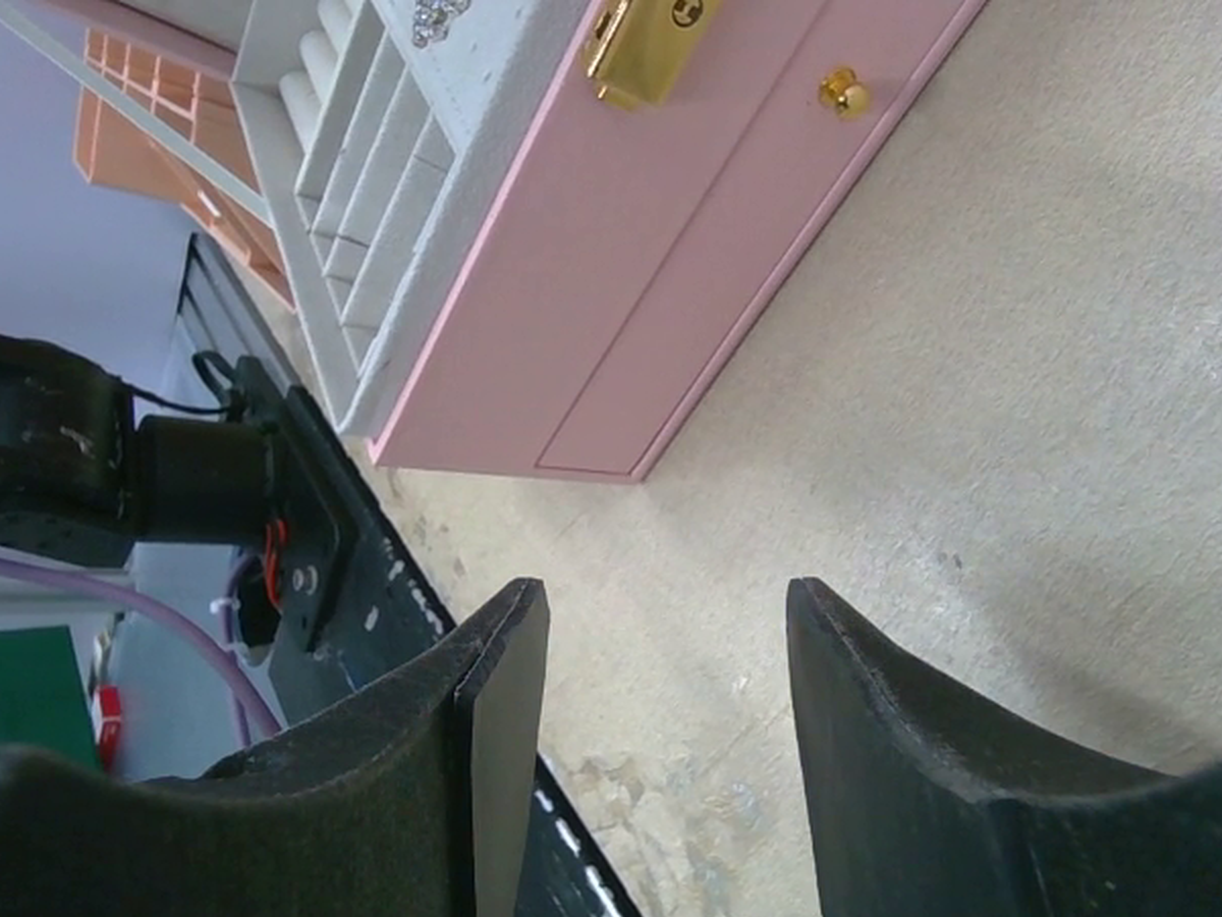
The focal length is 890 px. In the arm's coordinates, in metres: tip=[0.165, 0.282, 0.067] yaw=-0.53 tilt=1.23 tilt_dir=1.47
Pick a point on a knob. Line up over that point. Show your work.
Knob: at (846, 96)
Spot straight below the gripper: (881, 598)
Gap right in the image: about 0.015 m, after correcting for the viewing angle (in raw pixels, the point is left of the landing spot)
Gap up in the image: about 0.097 m
Image right, in the arm's axes = (cos(yaw), sin(yaw)) = (cos(-0.53), sin(-0.53)) = (0.863, -0.506)
Image up, in the arm's axes = (-sin(yaw), cos(yaw)) = (0.506, 0.863)
Move = gap right * image right + gap up * image up = 0.015 * (0.863, -0.506) + 0.097 * (0.506, 0.863) = (0.062, 0.076) m
Goal = tip + move = (0.165, 0.282) + (0.062, 0.076) = (0.227, 0.358) m
Length of the move = sqrt(0.062^2 + 0.076^2) = 0.098 m
Lined up already (within 0.02 m)? 0.098 >= 0.02, so no
